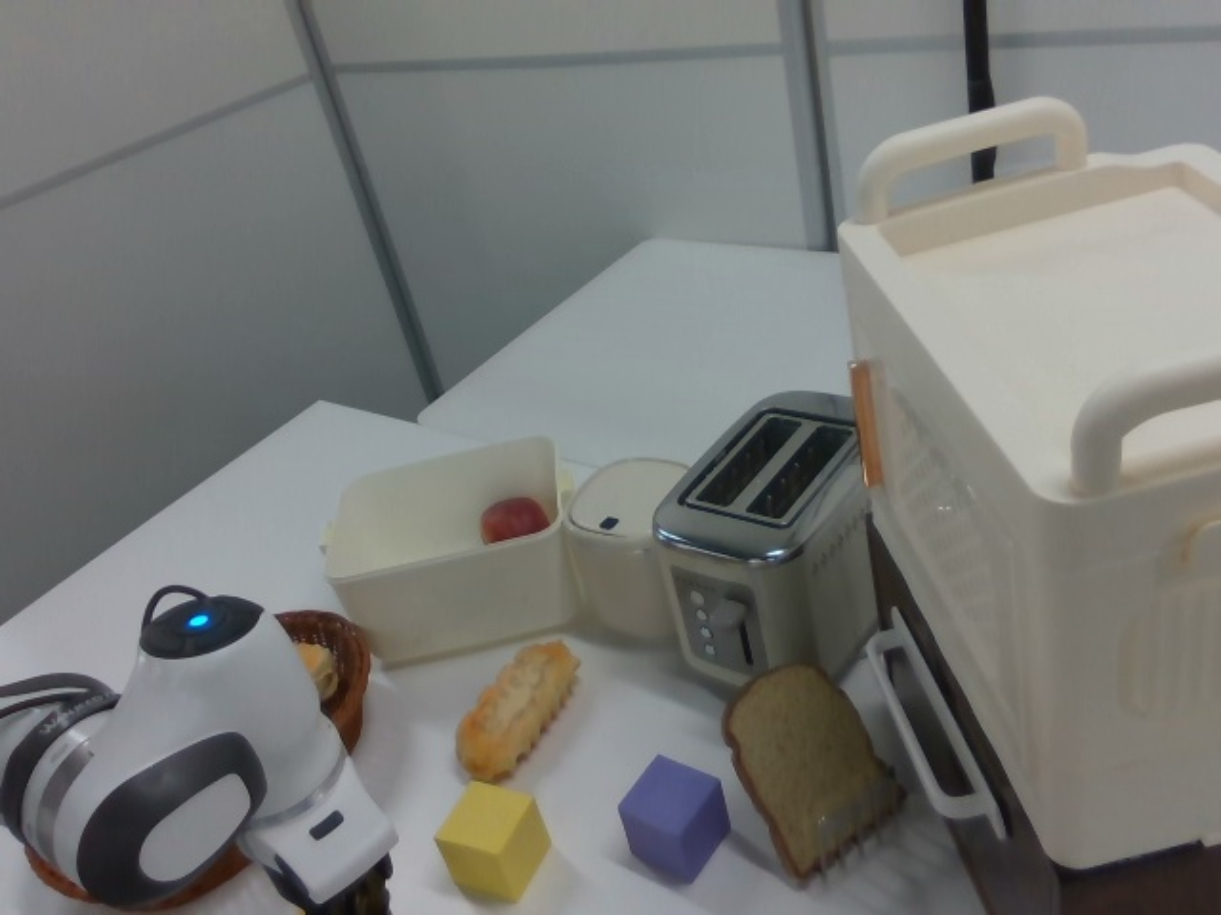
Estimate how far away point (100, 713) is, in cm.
69.8
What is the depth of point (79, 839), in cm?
63.2
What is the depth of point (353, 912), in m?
0.82
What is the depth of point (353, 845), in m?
0.72
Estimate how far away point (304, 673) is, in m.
0.73
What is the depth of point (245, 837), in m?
0.74
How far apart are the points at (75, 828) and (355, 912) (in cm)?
24.7
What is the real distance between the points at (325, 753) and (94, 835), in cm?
15.2
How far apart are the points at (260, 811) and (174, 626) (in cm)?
13.2
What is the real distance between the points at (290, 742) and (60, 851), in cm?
13.7
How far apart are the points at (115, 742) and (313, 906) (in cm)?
21.1
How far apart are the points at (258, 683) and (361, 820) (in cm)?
12.0
